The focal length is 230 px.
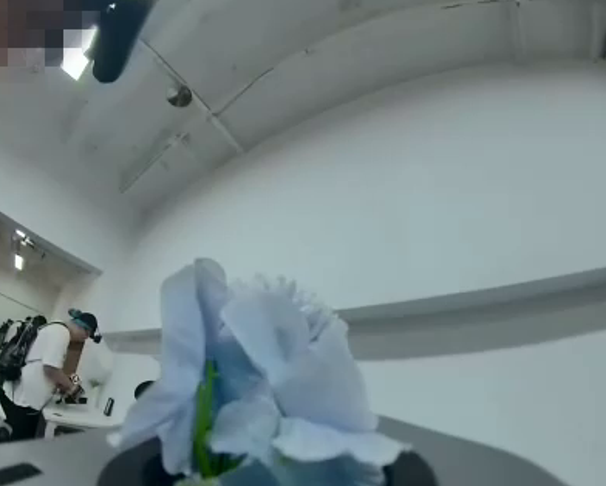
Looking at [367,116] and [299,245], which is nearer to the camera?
[299,245]

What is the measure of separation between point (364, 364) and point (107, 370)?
2.36 metres

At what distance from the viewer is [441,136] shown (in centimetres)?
109.0

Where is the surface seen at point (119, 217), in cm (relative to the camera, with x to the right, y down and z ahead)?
(-215.1, -39.2, 235.2)

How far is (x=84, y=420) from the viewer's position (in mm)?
901

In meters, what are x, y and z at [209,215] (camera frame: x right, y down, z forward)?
(-0.701, -0.221, 1.711)

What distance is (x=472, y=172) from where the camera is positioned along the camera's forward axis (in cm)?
89.1

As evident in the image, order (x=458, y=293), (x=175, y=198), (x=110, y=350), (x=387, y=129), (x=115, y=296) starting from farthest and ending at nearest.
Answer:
(x=175, y=198), (x=115, y=296), (x=110, y=350), (x=387, y=129), (x=458, y=293)

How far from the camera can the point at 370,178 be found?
1.13m

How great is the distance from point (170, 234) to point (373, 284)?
1.80 meters

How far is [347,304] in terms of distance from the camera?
2.637 feet

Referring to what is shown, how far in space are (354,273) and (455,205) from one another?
47.1 cm

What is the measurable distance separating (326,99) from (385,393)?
191.4 centimetres

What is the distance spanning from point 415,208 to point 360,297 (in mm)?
429

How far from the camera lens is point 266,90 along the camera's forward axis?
166.8cm

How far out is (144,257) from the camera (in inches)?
77.51

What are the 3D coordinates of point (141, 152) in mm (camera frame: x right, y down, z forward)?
(-1707, -1058, 2205)

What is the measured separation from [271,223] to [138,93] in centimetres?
183.3

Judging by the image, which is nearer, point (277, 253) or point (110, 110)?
point (277, 253)

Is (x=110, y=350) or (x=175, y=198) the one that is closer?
(x=110, y=350)

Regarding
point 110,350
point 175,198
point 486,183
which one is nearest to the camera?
point 486,183

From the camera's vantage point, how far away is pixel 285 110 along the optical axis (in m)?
1.80

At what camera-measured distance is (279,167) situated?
5.236ft
